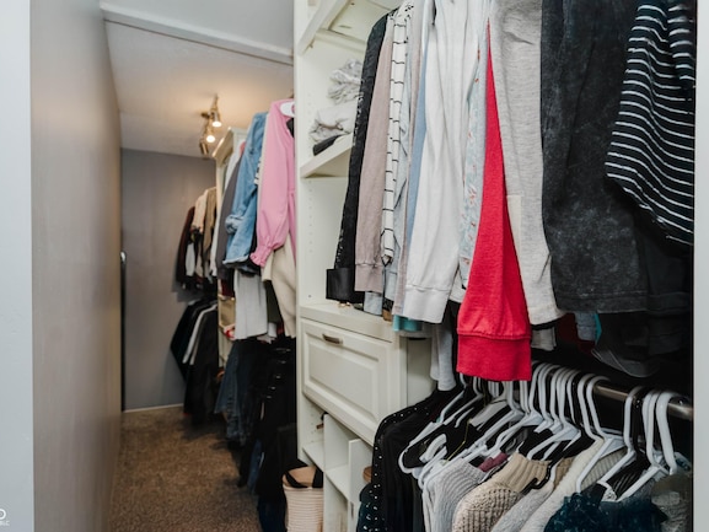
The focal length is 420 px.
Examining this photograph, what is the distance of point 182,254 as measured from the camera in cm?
351

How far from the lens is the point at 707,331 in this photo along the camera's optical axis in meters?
0.38

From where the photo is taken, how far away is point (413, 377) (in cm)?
96

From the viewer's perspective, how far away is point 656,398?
571 mm

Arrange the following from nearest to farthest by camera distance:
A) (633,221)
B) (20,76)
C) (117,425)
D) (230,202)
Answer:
(633,221) < (20,76) < (230,202) < (117,425)

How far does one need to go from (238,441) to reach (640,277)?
7.89 ft

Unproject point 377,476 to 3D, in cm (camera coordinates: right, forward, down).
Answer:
(5, 88, 44)

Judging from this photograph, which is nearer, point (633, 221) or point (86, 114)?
point (633, 221)

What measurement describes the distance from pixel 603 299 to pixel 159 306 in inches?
146

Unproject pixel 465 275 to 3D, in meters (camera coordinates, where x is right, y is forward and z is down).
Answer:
(0.16, 0.61, 0.01)

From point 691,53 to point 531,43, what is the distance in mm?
187

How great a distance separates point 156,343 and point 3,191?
3.31 meters

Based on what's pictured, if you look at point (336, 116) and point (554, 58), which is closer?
point (554, 58)

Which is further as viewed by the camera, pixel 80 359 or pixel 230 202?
pixel 230 202

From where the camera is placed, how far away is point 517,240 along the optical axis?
0.52m

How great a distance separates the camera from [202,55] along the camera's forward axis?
2041mm

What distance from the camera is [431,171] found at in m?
0.67

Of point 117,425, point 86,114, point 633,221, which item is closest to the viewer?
point 633,221

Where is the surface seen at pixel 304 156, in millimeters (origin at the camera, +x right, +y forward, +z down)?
(-176, 1479, -385)

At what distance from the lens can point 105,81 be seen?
1.80 meters

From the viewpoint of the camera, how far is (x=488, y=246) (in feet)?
1.79

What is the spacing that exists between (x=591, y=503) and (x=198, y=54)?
88.7 inches

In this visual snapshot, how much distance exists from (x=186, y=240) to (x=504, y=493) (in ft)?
10.9
